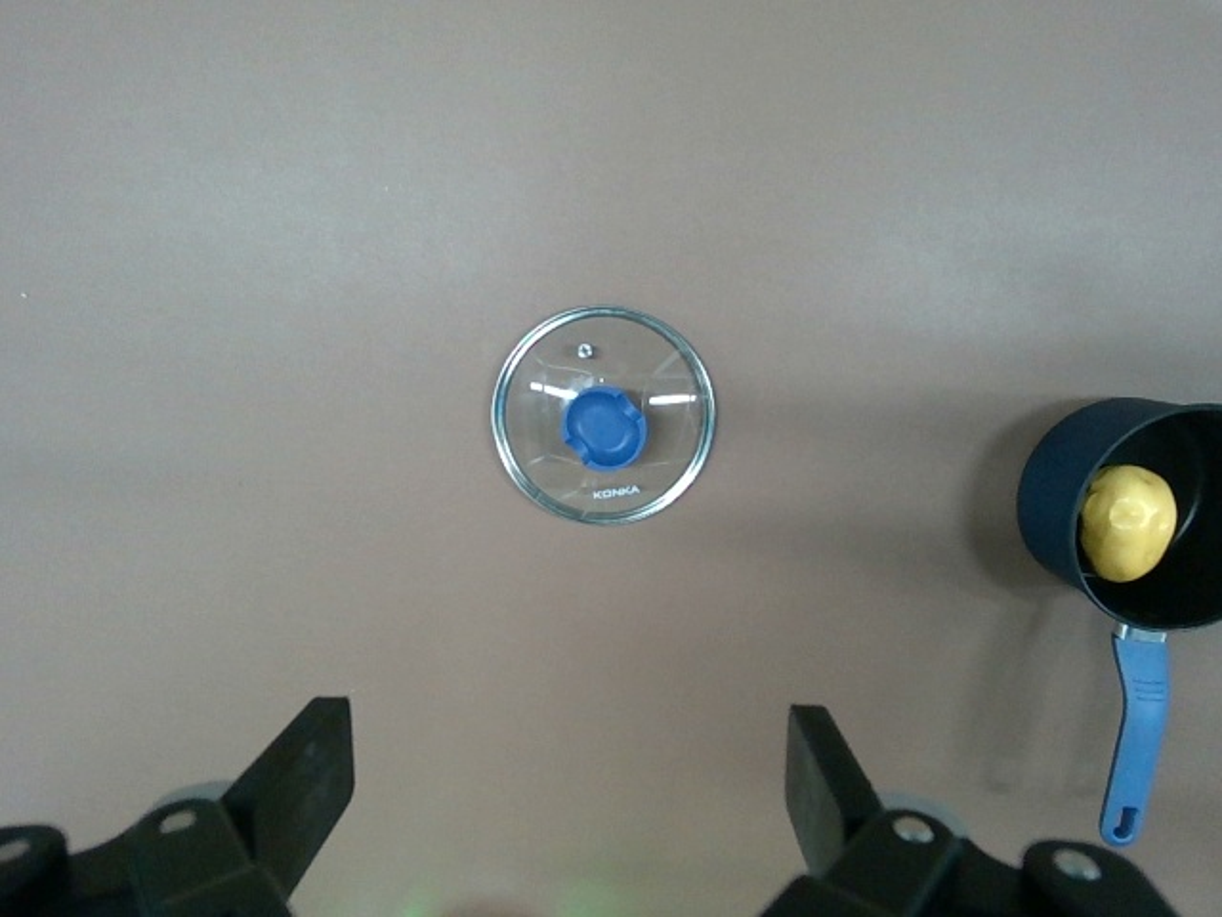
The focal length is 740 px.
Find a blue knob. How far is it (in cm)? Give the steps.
Position in the image: (604, 428)
Edges: (575, 396), (633, 462)
Span in pixels = √((633 − 575)² + (462 − 396)²) = 88 px
Real span ≈ 6.2 cm
Depth = focal length × real span ÷ span in pixels = 740 × 6.2 ÷ 88 = 52.1 cm
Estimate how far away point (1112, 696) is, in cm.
64.1
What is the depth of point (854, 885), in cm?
8.8
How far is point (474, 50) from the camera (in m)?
0.52
